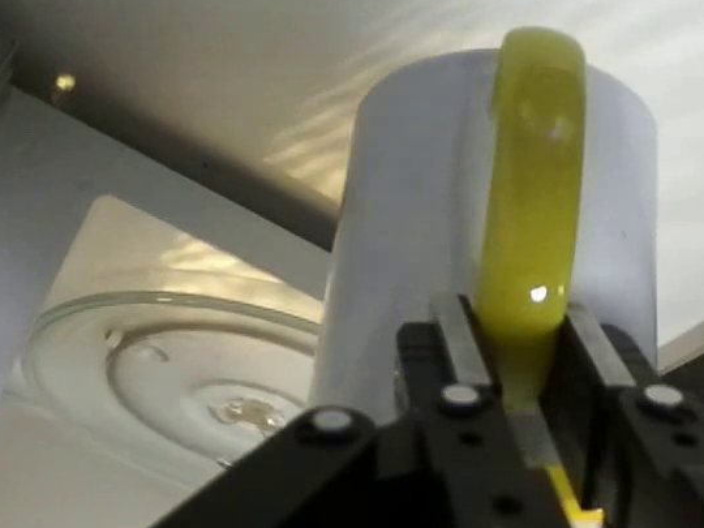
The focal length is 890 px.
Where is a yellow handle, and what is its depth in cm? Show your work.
Pixel: (529, 247)
Edge pixels: (486, 214), (576, 223)
Span in pixels = √((576 - 486)² + (223 - 214)²) = 90 px
Physical span ≈ 1.6 cm
Depth = focal length · physical span / span in pixels = 890 · 1.6 / 90 = 15.8 cm
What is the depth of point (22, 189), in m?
0.359
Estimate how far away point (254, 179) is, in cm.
41.6
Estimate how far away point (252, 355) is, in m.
0.452
